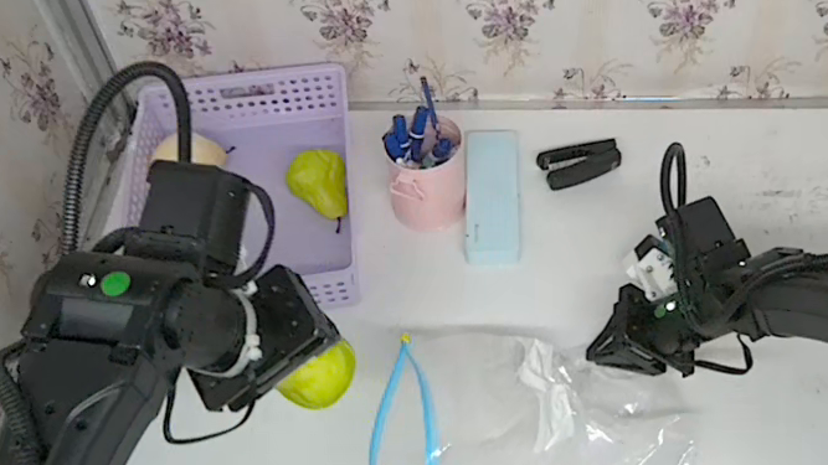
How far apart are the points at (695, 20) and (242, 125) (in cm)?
61.2
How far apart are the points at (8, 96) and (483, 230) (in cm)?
55.7
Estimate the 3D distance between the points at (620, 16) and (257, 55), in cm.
48.3
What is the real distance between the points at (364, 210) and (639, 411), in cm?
43.0
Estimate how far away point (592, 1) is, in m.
1.155
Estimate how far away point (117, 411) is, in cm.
46.3
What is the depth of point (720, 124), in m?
1.264
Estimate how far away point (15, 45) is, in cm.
103.6
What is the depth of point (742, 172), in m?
1.159
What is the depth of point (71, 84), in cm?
116.3
